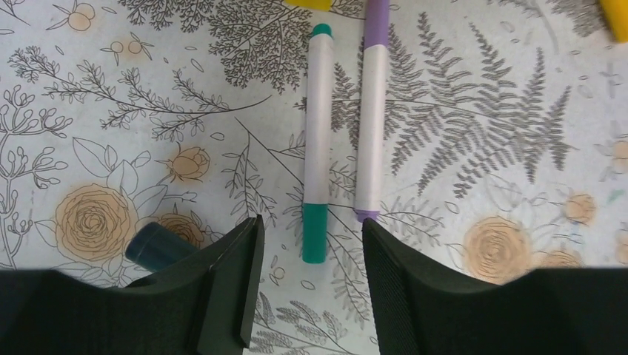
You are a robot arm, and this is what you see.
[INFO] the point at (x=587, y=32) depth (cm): 19
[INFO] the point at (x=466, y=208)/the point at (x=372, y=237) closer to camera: point at (x=372, y=237)
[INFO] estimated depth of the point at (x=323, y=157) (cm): 16
